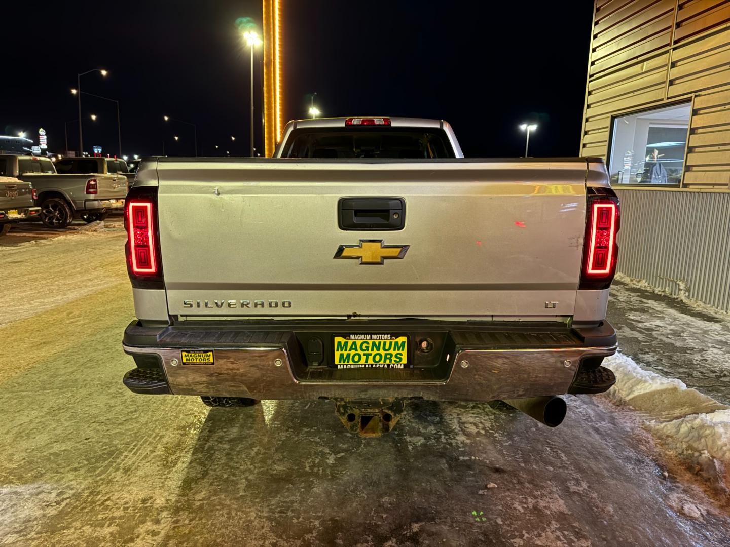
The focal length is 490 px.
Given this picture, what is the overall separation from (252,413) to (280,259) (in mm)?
1770

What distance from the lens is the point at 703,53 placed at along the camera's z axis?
7270 mm

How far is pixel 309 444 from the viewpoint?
3389mm

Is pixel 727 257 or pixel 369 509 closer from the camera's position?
pixel 369 509

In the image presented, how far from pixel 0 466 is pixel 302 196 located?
2.62 m

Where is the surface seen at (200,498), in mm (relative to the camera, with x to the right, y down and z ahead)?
(-936, 1282, 2814)

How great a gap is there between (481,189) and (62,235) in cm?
1514

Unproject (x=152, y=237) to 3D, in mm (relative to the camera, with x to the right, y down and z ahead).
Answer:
(-1099, -188, 2562)

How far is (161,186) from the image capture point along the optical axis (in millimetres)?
2537

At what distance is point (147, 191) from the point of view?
2541 mm

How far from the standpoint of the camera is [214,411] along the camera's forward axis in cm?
393

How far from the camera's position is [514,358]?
2549mm

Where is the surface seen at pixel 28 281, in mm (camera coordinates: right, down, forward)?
(-5778, 135, 8484)

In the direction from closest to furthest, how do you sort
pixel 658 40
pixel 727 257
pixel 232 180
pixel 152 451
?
1. pixel 232 180
2. pixel 152 451
3. pixel 727 257
4. pixel 658 40

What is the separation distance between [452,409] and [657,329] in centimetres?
353

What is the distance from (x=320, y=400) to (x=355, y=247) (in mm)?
1997

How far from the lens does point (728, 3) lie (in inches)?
265

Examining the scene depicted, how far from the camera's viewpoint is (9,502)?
2773 mm

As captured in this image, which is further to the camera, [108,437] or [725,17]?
[725,17]

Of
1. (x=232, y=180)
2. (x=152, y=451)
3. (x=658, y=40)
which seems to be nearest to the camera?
(x=232, y=180)

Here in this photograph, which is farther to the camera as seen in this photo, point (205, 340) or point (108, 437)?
point (108, 437)

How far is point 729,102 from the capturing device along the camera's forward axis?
6.82 metres

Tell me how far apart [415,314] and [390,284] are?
23cm
